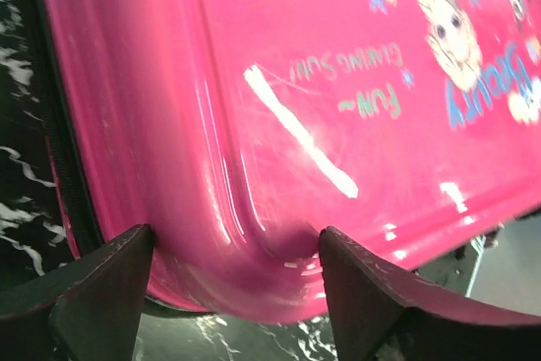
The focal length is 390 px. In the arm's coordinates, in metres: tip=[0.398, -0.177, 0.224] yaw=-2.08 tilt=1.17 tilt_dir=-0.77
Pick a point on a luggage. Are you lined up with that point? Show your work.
Luggage: pixel (317, 76)
Going straight down, the gripper lands at: (234, 236)
Error right in the picture ≈ 0.023 m
Error up in the picture ≈ 0.064 m
Picture right, in the arm's axes = (cos(yaw), sin(yaw)) = (cos(-2.08), sin(-2.08)) = (-0.487, -0.873)
Picture up, in the arm's axes = (-sin(yaw), cos(yaw)) = (0.873, -0.487)
Move = error right × picture right + error up × picture up = 0.023 × (-0.487, -0.873) + 0.064 × (0.873, -0.487) = (0.045, -0.051) m
New position = tip + move = (0.398, -0.177) + (0.045, -0.051) = (0.443, -0.228) m
Distance to move = √(0.045² + (-0.051)²) = 0.068 m
Lined up (within 0.02 m)? 0.068 ≥ 0.02, so no
